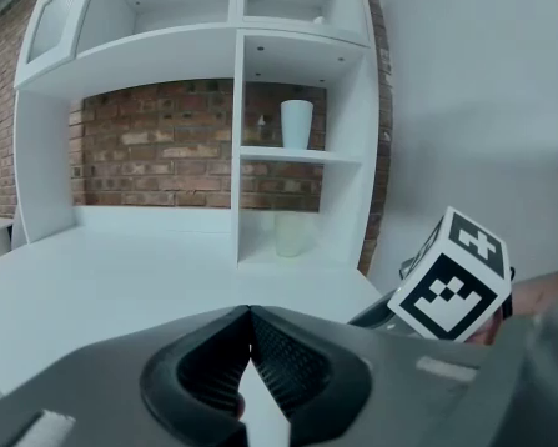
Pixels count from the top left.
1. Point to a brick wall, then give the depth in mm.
(150,137), 554 millimetres
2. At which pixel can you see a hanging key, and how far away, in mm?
I can't tell, because I don't see any hanging key.
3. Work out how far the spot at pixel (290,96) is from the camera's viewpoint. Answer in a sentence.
The camera's distance to the spot at pixel (290,96) comes out to 594 millimetres.
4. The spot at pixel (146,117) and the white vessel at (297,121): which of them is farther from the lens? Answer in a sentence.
In terms of distance to the camera, between the spot at pixel (146,117) and the white vessel at (297,121) the larger belongs to the spot at pixel (146,117).
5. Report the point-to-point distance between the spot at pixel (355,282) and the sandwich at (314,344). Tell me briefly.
I can't find the sandwich in this picture.
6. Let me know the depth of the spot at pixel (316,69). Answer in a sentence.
From the lens, the spot at pixel (316,69) is about 406 millimetres away.
